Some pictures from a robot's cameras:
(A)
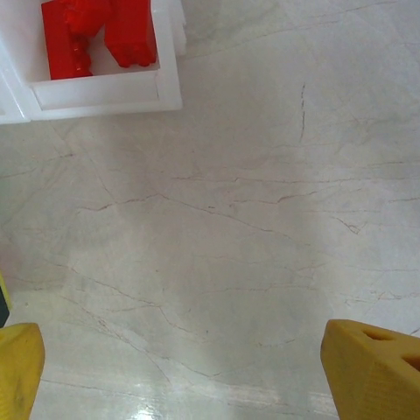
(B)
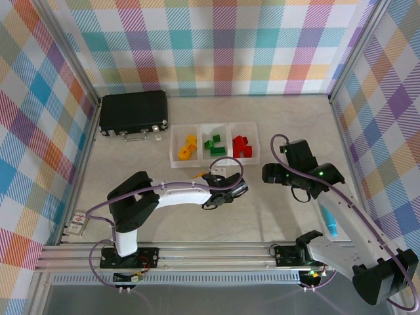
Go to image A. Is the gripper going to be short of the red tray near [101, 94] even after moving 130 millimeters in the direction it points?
yep
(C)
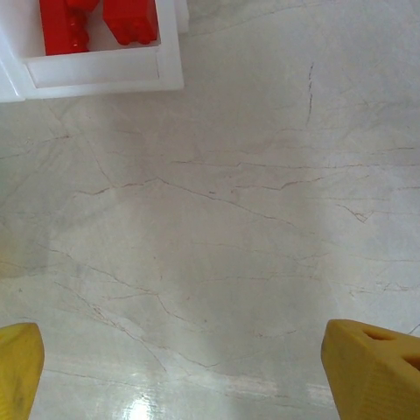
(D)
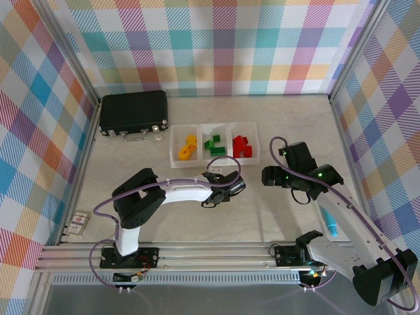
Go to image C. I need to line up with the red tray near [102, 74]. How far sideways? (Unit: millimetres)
Roughly 52 millimeters left for the red tray near [102, 74].
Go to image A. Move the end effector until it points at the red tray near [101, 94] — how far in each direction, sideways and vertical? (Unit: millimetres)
Go 55 millimeters left and 39 millimeters up.
